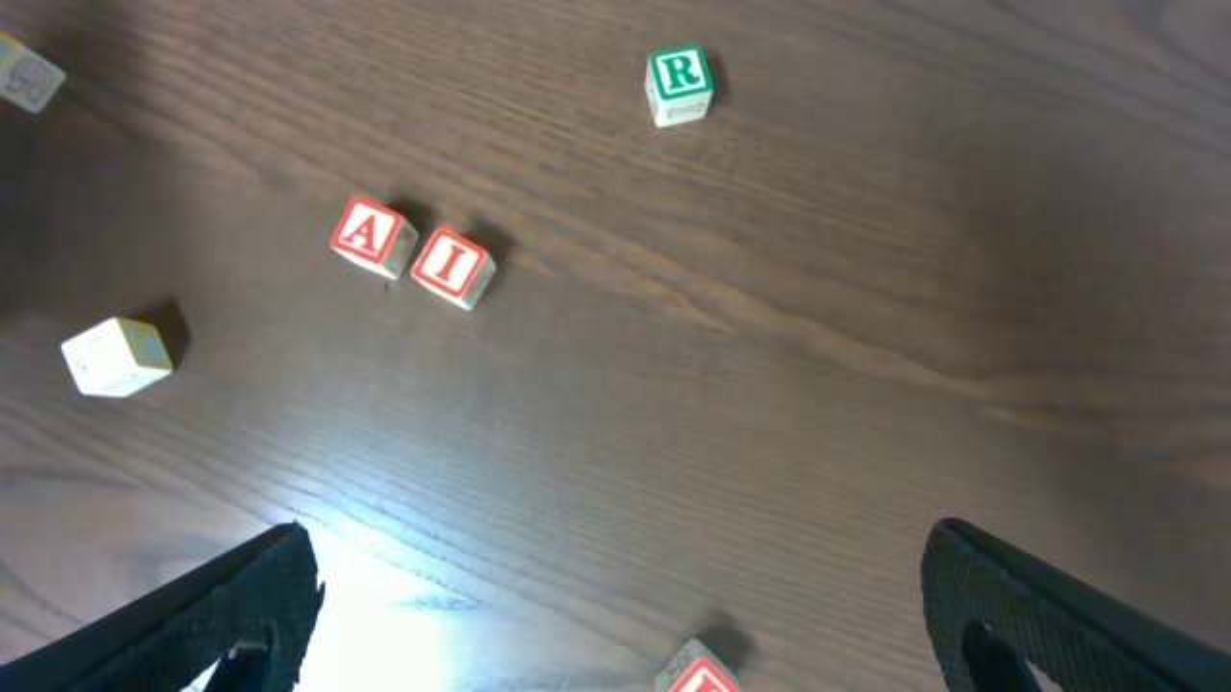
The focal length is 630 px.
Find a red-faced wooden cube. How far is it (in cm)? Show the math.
Pixel: (454, 266)
Endpoints: (438, 295), (470, 242)
Span in pixels = sqrt((470 - 438)^2 + (295 - 242)^2) = 62 px
Real span: about 3.2 cm
Depth = focal length * real span / span in pixels = 630 * 3.2 / 62 = 32.5 cm
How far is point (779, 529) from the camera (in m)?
0.33
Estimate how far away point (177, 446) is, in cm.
33.8
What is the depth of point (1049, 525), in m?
0.33
